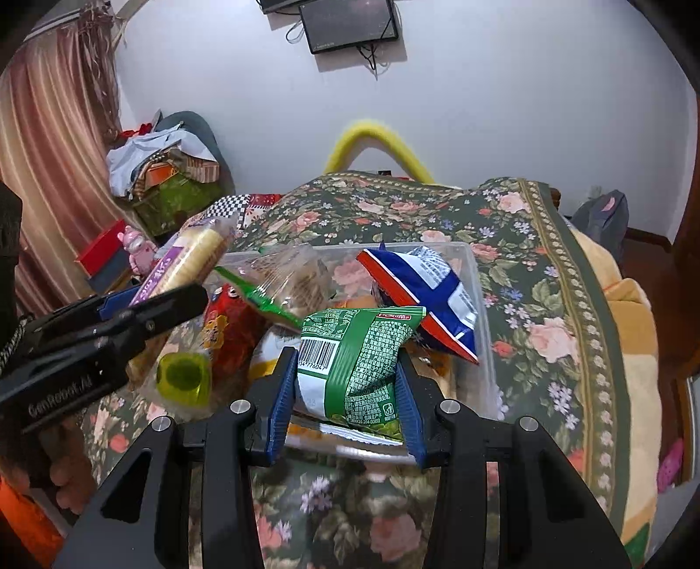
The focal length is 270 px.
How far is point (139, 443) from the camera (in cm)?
5.2
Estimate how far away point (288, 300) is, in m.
0.17
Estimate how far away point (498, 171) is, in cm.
108.3
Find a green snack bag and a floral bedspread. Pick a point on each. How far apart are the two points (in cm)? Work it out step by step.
Green snack bag: at (348, 350), depth ≈ 10.3 cm
Floral bedspread: at (324, 510), depth ≈ 14.0 cm
Gap across the image ≈ 12.8 cm
Depth gap = 14.0 − 10.3 = 3.7 cm
Straight-line distance = √(gap across the image² + depth gap²) = √(12.8² + 3.7²) = 13.3 cm
